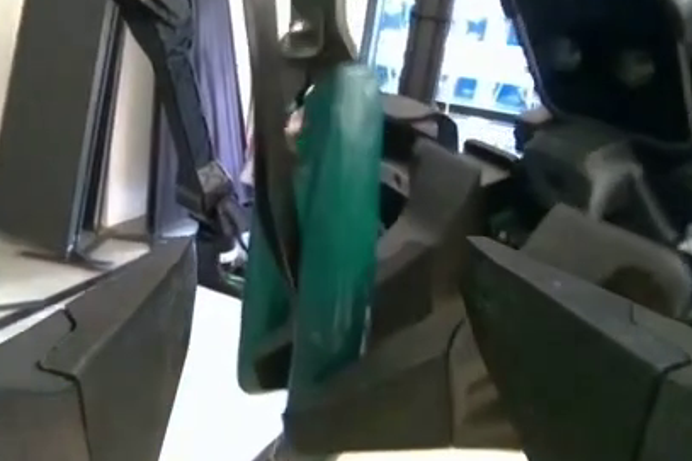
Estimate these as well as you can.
What's the depth to the green handle at <318, 230> (centimeters)? Roughly is fine. Number only.

12

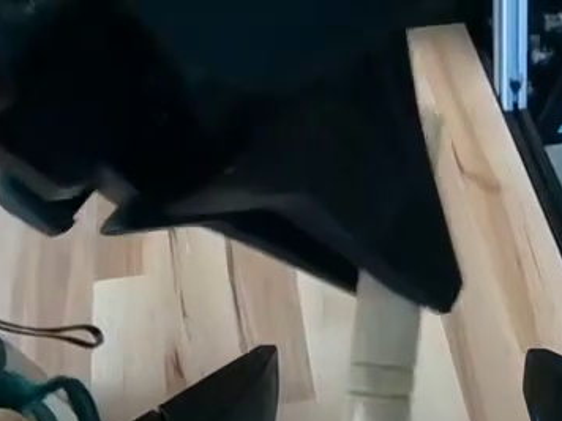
What's the depth to the trowel at <374, 394> (centimeters)? Roughly is fine. Number only.

13

